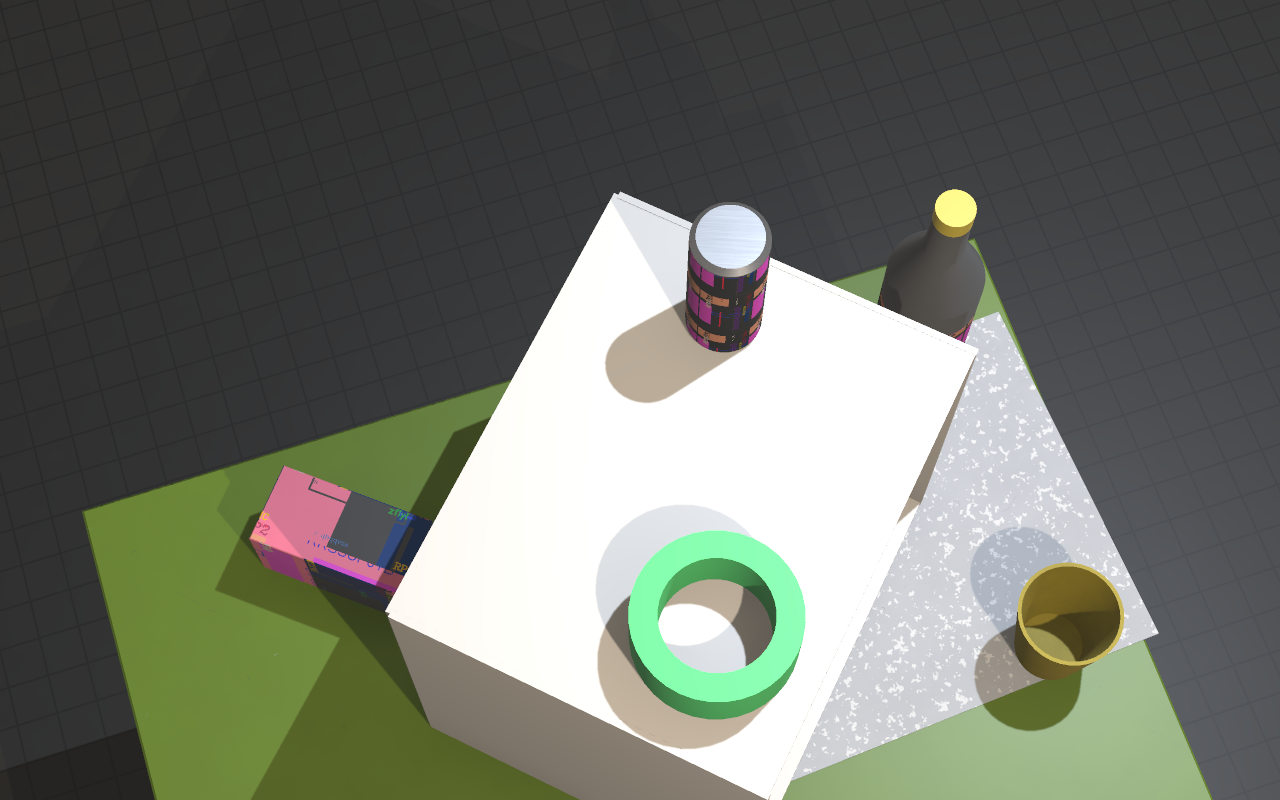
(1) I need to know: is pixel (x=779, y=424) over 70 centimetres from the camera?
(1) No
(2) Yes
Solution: (2) Yes
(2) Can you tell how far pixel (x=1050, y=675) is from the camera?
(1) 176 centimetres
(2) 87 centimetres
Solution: (1) 176 centimetres
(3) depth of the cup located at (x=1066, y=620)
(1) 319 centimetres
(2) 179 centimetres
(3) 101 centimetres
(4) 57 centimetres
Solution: (2) 179 centimetres
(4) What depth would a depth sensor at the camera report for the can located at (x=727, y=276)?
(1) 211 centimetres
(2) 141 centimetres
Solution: (2) 141 centimetres
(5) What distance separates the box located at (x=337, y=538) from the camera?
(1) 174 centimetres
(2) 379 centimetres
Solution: (1) 174 centimetres
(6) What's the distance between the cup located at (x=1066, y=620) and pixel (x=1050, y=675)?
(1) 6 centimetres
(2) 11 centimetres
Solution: (1) 6 centimetres
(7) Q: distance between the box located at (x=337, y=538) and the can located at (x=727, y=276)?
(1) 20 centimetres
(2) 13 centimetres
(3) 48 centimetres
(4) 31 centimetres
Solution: (3) 48 centimetres
